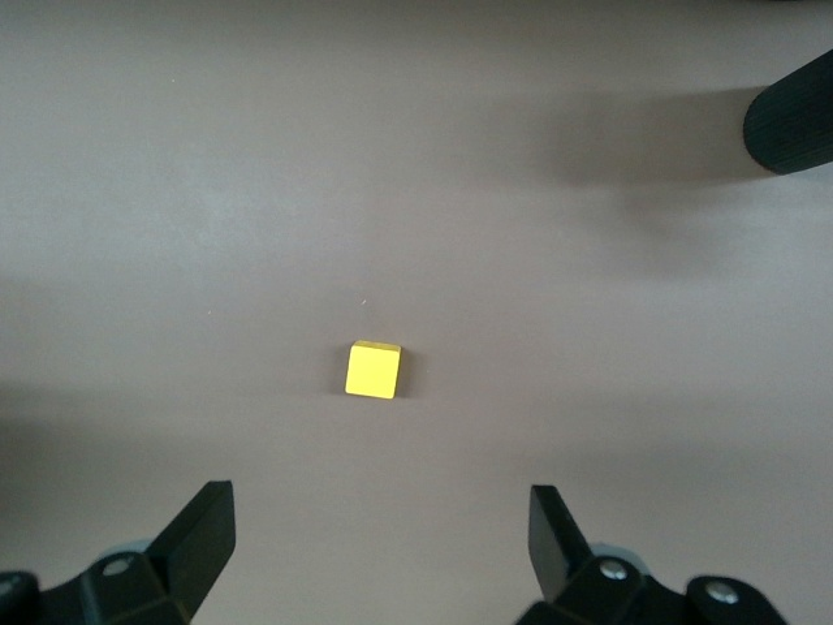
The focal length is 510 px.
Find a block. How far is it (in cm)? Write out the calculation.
Position in the image: (374, 361)
Edges: (369, 396), (376, 343)
Size in pixels = √((376 − 369)² + (396 − 343)²) = 53 px
Physical size ≈ 5.4 cm
Distance = focal length × physical size / size in pixels = 510 × 5.4 / 53 = 52.0 cm
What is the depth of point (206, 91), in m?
0.54
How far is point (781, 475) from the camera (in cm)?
56.1
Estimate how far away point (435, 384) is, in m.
0.56
